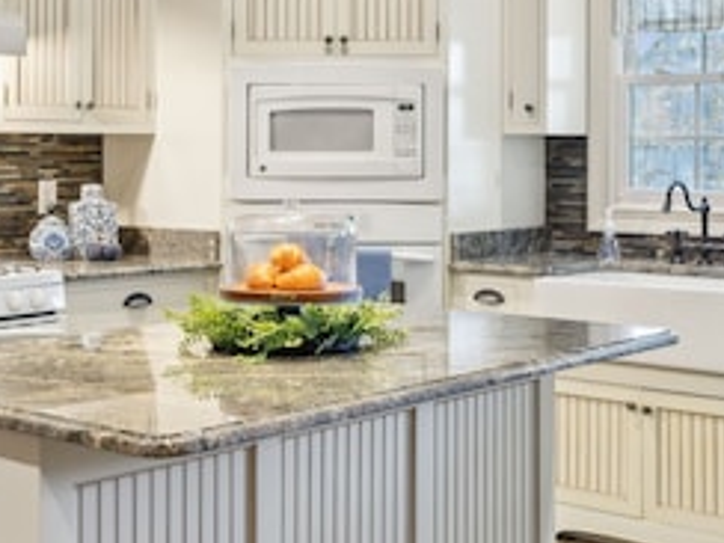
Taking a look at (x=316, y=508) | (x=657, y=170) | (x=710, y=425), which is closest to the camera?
(x=316, y=508)

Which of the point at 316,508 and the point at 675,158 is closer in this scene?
the point at 316,508

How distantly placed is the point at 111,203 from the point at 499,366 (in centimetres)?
285

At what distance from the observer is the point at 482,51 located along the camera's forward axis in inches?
204

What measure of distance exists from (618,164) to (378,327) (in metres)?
2.75

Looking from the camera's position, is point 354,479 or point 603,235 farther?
point 603,235

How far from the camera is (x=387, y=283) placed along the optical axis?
4959 mm

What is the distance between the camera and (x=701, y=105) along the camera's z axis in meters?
5.29

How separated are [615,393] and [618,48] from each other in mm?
1413

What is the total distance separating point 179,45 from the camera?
5155 mm

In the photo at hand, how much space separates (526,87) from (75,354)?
9.48 feet

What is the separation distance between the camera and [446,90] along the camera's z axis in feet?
16.4

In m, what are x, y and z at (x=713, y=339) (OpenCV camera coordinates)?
(1.09, 0.21, 4.47)

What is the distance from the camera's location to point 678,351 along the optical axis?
180 inches

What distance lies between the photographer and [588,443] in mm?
4865

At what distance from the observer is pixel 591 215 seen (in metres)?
5.46

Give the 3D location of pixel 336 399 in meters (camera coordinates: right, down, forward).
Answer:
(-0.04, 0.21, 2.36)

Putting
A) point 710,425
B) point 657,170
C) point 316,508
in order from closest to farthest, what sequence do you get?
point 316,508 → point 710,425 → point 657,170

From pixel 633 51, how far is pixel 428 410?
9.20ft

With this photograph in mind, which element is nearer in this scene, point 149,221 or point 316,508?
point 316,508

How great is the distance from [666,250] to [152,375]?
310cm

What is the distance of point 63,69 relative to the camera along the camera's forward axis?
16.1ft

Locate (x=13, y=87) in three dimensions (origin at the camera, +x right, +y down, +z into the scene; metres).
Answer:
(-1.20, -0.63, 4.76)
